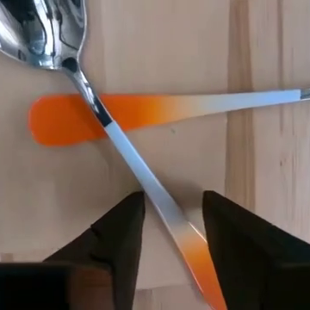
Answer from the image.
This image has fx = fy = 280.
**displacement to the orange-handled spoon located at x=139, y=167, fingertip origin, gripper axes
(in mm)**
13mm to the left / 16mm up / 3mm back

